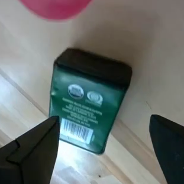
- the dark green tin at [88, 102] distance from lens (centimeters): 14.9
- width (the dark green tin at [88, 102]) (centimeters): 5.5
